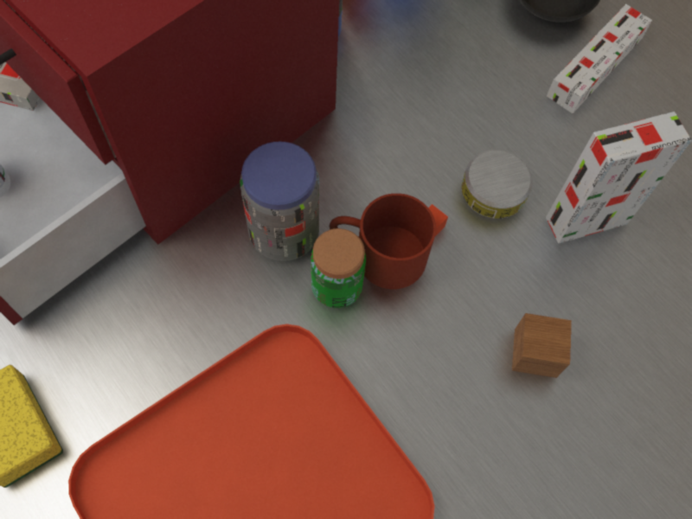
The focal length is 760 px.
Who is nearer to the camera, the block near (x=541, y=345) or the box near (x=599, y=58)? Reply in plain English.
Looks like the block.
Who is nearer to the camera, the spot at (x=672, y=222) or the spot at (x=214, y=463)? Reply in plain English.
Looks like the spot at (x=214, y=463).
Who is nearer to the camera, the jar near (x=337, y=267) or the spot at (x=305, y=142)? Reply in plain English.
Looks like the jar near (x=337, y=267).
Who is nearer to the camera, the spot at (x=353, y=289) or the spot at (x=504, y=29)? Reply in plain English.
Looks like the spot at (x=353, y=289).
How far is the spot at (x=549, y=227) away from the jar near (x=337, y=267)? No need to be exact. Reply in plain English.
Around 305 millimeters, point to point.
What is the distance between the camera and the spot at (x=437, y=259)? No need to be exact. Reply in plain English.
That's 934 millimeters.
